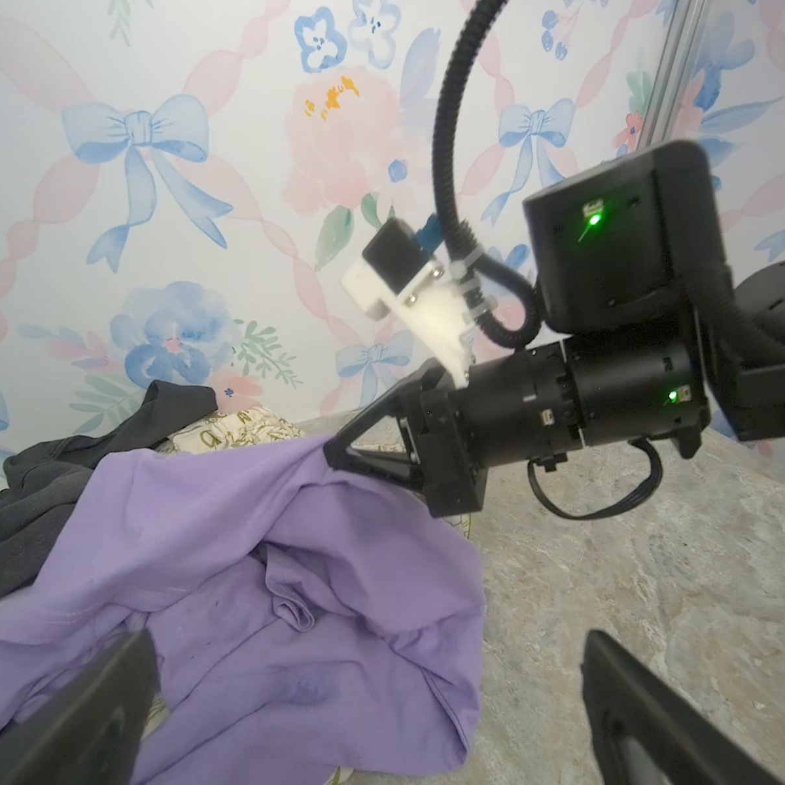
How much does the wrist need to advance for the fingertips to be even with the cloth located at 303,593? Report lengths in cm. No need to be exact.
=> ~17 centimeters
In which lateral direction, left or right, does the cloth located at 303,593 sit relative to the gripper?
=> Left
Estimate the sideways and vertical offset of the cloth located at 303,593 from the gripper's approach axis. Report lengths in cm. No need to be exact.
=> 4 centimeters left, then 18 centimeters down
